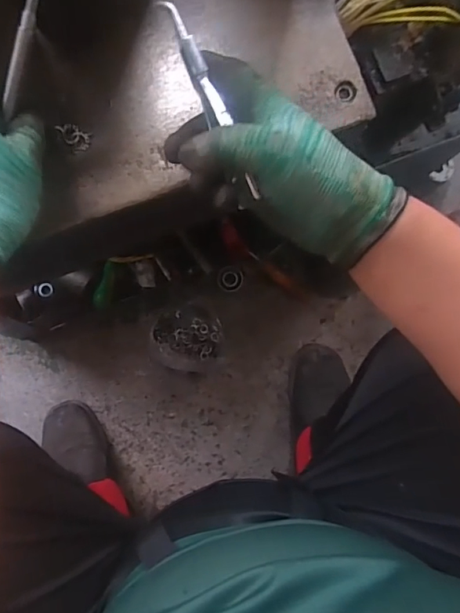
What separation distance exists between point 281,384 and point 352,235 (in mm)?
582

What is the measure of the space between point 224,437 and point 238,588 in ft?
1.737

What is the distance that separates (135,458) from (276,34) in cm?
64.9

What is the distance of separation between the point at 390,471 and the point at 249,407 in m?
0.431

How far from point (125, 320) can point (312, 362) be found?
341mm

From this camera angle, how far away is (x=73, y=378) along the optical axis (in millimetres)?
784

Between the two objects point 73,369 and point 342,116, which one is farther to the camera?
point 73,369

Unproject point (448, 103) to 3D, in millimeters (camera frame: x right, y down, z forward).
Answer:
(244, -227, 567)

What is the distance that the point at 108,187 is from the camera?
1.289 feet

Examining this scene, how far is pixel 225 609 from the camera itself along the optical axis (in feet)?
0.922

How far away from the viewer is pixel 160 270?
81.4 cm

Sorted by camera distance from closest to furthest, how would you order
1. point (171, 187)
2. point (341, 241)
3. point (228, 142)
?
1. point (228, 142)
2. point (341, 241)
3. point (171, 187)

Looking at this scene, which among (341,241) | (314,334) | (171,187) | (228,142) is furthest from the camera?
(314,334)

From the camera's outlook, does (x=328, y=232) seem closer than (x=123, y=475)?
Yes

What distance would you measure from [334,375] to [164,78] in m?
0.554

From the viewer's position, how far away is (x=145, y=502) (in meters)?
0.764

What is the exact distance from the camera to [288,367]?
2.785 ft

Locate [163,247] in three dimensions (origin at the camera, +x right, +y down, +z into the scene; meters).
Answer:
(-0.118, -0.098, 0.783)

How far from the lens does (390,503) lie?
16.42 inches

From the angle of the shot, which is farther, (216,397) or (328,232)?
(216,397)

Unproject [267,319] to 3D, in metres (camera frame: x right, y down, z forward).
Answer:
(0.064, 0.028, 0.840)

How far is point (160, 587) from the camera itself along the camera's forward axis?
0.320 metres

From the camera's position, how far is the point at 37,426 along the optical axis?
0.758 metres
